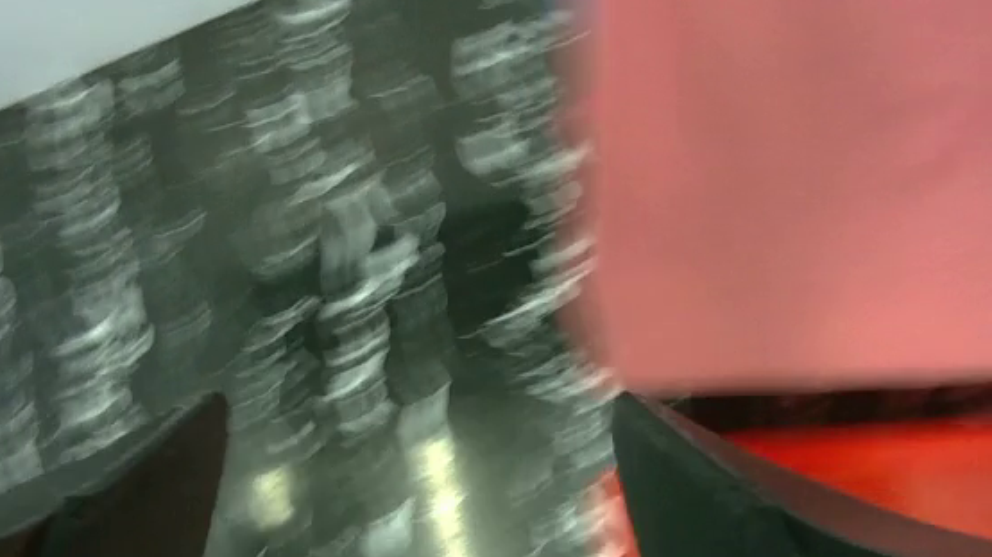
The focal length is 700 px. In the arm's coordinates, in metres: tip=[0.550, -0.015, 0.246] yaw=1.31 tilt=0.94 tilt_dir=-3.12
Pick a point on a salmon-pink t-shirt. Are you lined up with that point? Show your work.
Salmon-pink t-shirt: at (786, 111)
Going straight down, the gripper lands at: (587, 361)
Gap right in the image ≈ 0.089 m
Gap up in the image ≈ 0.099 m
Image right, in the arm's axes = (cos(yaw), sin(yaw)) = (cos(1.31), sin(1.31)) = (0.258, 0.966)
Image up, in the arm's axes = (-sin(yaw), cos(yaw)) = (-0.966, 0.258)
Move = gap right × image right + gap up × image up = 0.089 × (0.258, 0.966) + 0.099 × (-0.966, 0.258) = (-0.073, 0.112) m
Target = tip + move = (0.550, -0.015) + (-0.073, 0.112) = (0.477, 0.097) m
Length of the move = √((-0.073)² + 0.112²) = 0.134 m
Lined up (within 0.02 m)? 0.134 ≥ 0.02, so no
